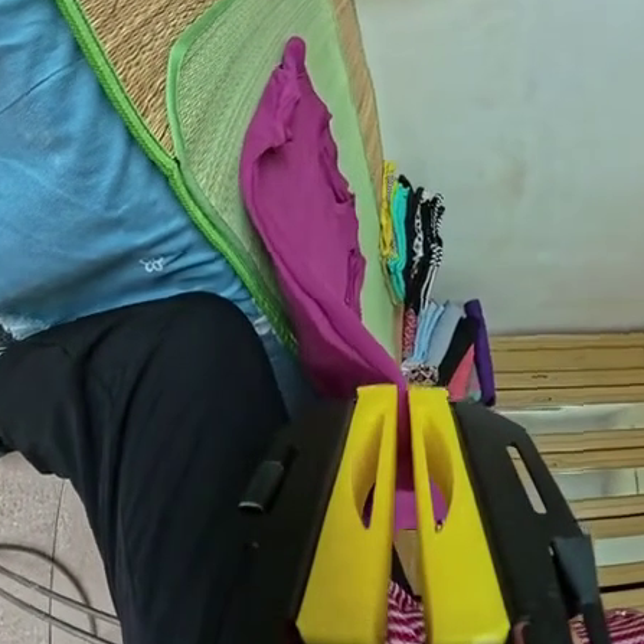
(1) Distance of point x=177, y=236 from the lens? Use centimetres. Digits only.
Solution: 43.9
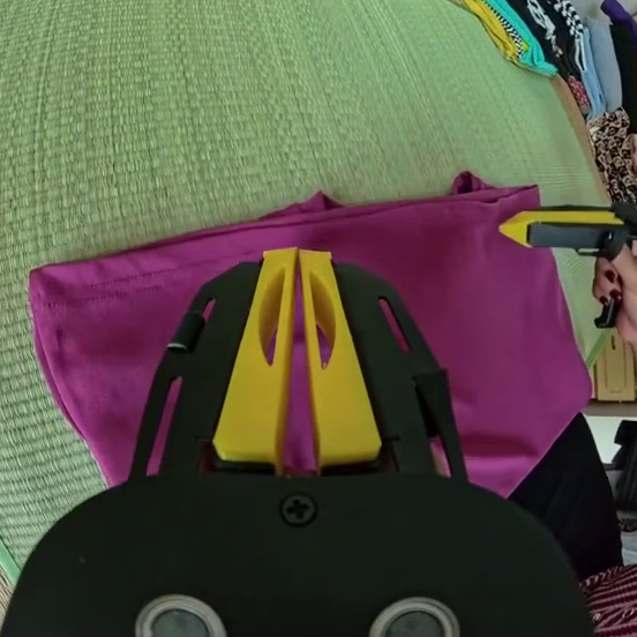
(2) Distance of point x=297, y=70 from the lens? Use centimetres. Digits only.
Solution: 30.9
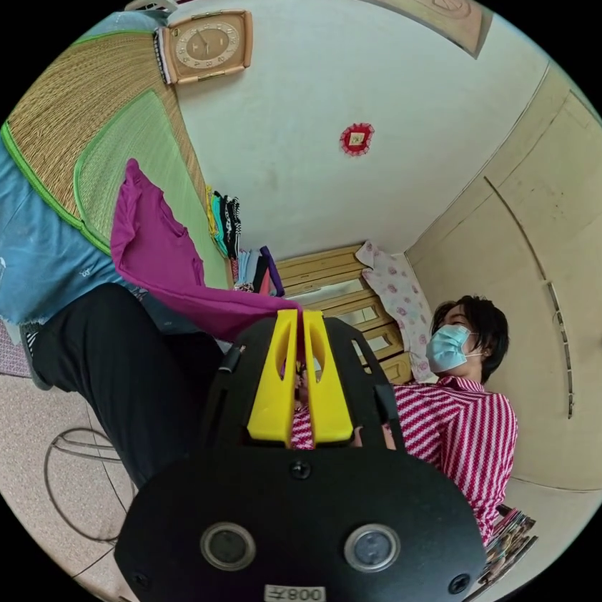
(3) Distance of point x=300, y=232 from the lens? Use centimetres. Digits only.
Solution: 263.7
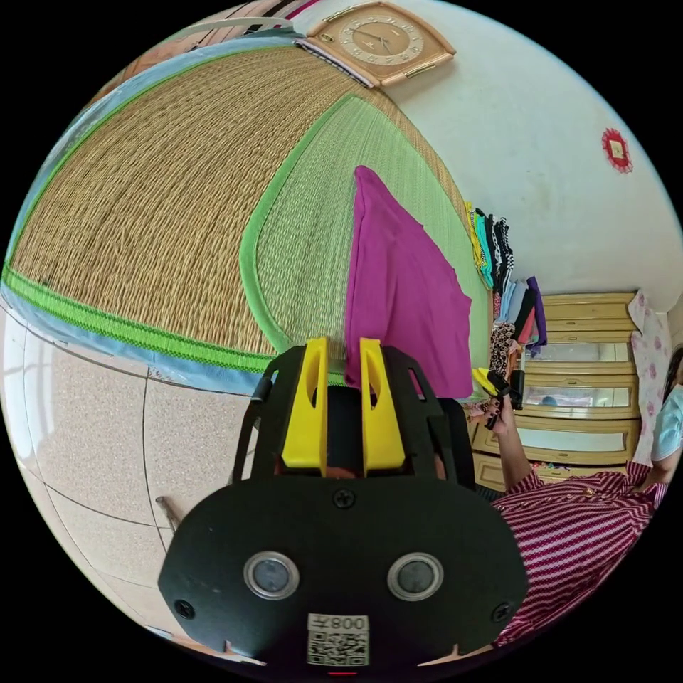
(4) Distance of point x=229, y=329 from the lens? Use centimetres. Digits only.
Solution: 18.9
